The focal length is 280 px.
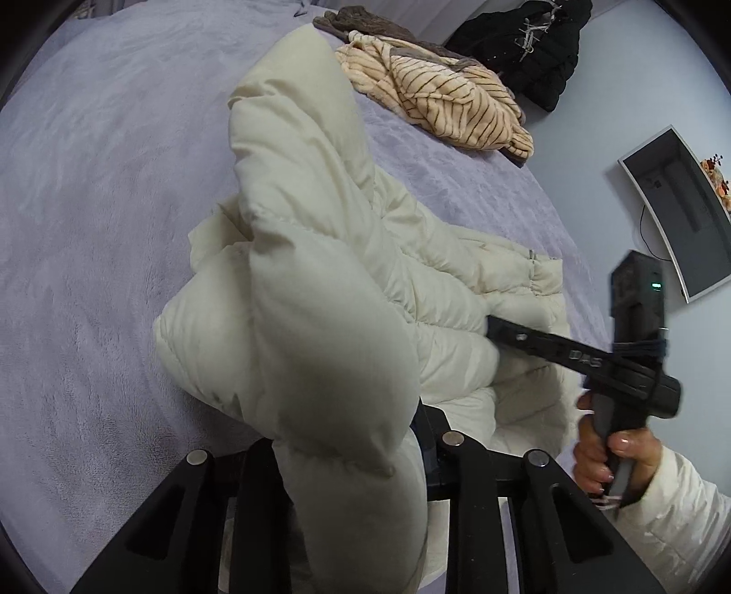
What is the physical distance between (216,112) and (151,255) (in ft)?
0.555

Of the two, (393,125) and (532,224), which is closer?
(393,125)

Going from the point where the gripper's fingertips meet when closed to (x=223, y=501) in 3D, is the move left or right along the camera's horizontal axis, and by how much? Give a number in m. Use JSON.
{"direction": "left", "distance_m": 0.042}

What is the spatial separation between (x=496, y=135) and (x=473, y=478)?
1.887 feet

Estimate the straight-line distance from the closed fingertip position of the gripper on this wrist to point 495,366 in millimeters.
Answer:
130

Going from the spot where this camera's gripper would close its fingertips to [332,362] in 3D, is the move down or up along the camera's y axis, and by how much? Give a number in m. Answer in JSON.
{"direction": "up", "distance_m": 0.024}

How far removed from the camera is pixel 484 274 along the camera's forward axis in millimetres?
239

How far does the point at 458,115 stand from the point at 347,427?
528 mm

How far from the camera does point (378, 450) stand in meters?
0.061

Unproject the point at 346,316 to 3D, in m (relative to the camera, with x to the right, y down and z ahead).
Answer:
(-0.004, 0.001, 0.060)

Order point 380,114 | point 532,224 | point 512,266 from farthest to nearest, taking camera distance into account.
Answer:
point 532,224 > point 380,114 > point 512,266

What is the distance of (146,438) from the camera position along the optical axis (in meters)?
0.112

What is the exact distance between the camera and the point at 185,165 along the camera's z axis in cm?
17.1

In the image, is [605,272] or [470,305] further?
[605,272]

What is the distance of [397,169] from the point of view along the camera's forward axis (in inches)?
12.55

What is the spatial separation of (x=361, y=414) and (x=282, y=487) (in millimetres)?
32

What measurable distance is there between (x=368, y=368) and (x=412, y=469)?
3.0 cm

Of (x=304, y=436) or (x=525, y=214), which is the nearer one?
(x=304, y=436)

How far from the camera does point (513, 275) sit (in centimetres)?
27.1

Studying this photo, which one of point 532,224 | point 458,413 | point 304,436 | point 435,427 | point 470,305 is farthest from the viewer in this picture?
point 532,224

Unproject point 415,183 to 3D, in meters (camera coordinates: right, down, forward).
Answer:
(0.061, -0.162, 0.327)

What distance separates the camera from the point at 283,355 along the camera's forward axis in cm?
6.1

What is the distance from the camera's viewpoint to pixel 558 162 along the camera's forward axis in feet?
3.837

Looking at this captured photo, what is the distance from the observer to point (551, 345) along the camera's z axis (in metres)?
0.200

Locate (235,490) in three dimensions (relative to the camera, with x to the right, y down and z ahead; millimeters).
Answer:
(-38, 51, 62)

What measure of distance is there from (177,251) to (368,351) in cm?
16.7

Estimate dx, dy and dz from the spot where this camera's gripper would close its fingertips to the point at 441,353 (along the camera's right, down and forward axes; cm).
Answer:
(4.4, -1.0, 3.1)
